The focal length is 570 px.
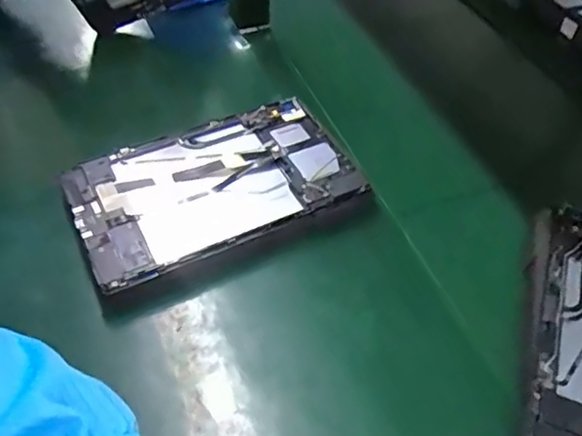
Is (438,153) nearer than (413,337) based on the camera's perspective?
No

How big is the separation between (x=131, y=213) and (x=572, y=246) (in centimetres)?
37.0

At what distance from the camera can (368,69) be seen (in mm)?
795

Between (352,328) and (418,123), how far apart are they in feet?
1.51

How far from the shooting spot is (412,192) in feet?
2.59

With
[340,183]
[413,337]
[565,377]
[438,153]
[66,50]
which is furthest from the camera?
[438,153]

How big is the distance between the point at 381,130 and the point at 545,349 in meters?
0.44

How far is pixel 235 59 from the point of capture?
72.1 cm

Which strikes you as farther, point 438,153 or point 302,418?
point 438,153

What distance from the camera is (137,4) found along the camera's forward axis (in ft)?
2.29

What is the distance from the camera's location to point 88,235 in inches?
18.43

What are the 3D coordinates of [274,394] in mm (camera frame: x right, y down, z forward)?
(-12, 125, 407)

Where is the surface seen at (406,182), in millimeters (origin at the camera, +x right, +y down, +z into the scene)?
(158, -49, 786)

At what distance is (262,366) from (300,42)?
457 mm

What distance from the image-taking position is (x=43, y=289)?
1.626 ft

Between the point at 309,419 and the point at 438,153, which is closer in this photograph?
the point at 309,419

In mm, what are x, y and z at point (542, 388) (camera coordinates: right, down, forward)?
(170, 115, 388)

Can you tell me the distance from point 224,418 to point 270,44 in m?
0.49

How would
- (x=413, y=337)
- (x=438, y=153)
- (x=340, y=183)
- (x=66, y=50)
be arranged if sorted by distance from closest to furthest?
(x=413, y=337) < (x=340, y=183) < (x=66, y=50) < (x=438, y=153)

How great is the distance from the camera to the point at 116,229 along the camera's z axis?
46.7 cm

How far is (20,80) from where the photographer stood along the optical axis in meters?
0.71

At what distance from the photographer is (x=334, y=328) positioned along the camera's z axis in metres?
0.45

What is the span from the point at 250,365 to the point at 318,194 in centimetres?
16.2
